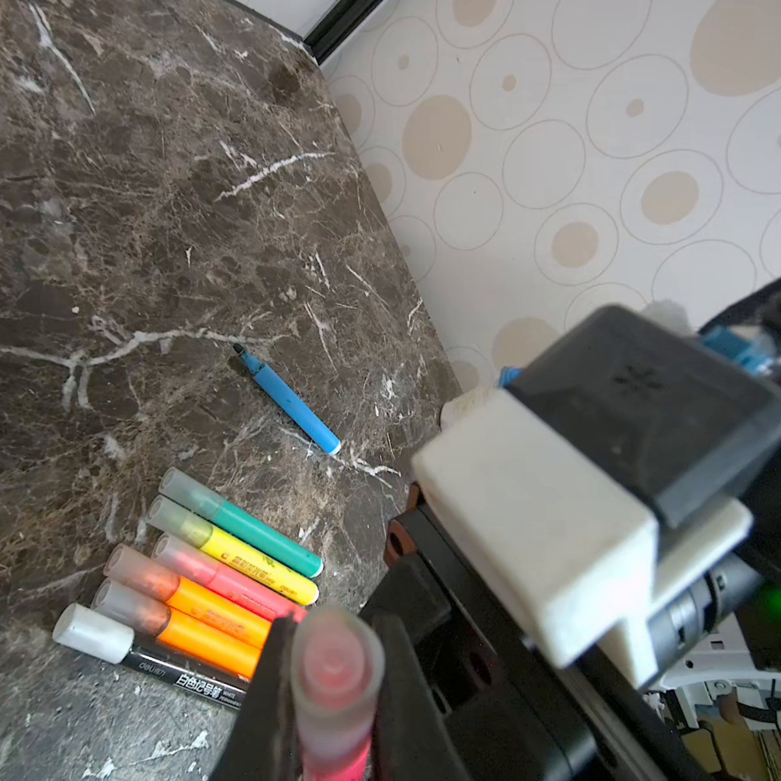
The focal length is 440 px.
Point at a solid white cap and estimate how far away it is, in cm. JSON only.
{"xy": [92, 632], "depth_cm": 19.6}
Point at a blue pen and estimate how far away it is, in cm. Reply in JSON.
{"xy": [291, 401], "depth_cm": 34.8}
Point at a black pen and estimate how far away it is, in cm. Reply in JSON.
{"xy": [187, 678], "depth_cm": 22.3}
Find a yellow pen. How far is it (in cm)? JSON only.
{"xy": [261, 564], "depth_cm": 27.8}
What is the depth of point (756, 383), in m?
0.061
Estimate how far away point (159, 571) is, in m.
0.229
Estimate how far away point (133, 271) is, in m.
0.286
